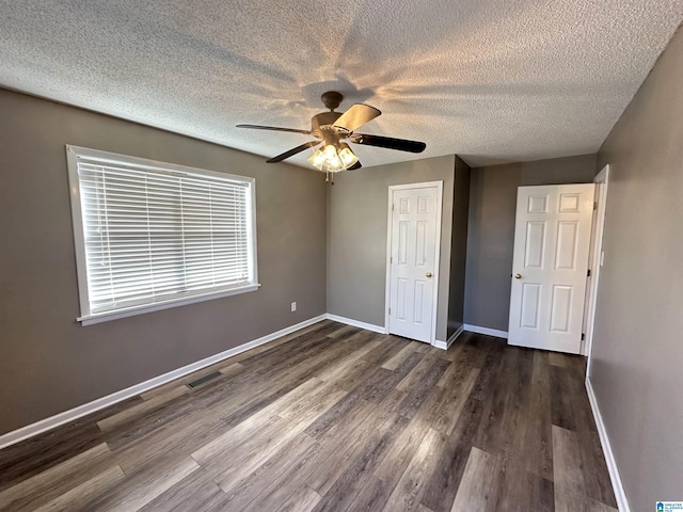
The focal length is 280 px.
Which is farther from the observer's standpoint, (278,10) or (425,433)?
(425,433)

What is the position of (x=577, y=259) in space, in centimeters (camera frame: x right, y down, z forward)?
(270, 4, 316)

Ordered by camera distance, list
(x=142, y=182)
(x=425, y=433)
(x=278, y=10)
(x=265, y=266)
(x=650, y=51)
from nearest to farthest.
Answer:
(x=278, y=10)
(x=650, y=51)
(x=425, y=433)
(x=142, y=182)
(x=265, y=266)

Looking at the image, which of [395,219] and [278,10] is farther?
[395,219]

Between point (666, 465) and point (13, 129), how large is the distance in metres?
3.87

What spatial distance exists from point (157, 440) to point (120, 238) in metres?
1.60

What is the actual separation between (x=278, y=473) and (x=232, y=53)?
2.39m

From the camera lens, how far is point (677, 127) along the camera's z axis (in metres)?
1.19

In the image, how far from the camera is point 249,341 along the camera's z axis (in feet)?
11.0

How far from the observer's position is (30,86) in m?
1.76

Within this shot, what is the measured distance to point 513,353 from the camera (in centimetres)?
329

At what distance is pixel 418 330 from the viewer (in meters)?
3.63

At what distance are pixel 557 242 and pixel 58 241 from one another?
4.77 m

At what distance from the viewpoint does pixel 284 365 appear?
2990 millimetres

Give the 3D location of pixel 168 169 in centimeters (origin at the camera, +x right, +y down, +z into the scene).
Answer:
(-161, -81, 257)

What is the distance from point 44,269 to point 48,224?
0.32 meters

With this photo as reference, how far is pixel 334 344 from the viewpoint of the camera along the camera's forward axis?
3.56m

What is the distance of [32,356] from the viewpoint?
1.95 m

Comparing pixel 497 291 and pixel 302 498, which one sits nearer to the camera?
pixel 302 498

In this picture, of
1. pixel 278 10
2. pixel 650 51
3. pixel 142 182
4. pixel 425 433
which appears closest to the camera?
pixel 278 10

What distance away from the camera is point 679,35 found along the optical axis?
1.18 metres

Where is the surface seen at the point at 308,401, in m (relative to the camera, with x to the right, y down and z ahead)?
(-0.28, 1.26, 2.39)

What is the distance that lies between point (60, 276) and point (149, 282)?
597 millimetres
